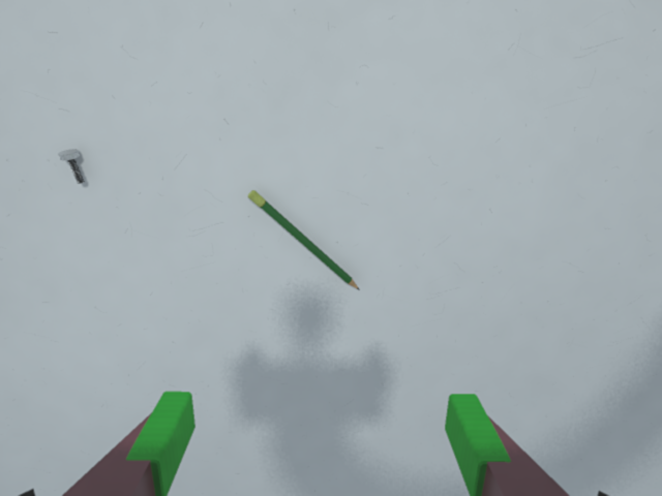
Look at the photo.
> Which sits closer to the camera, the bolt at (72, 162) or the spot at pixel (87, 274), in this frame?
The bolt at (72, 162)
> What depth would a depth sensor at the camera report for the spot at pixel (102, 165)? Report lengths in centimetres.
Roughly 28.8 cm
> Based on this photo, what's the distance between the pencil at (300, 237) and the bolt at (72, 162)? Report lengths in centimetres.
Roughly 16.6 cm
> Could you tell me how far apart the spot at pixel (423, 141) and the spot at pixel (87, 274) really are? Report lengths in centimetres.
Roughly 28.7 cm
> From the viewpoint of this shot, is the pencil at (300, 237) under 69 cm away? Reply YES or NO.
YES
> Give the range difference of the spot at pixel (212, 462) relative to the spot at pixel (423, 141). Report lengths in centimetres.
Roughly 18.7 cm
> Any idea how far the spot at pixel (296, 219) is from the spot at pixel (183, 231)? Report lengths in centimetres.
Roughly 8.9 cm
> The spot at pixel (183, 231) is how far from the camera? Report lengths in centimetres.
Roughly 32.0 cm
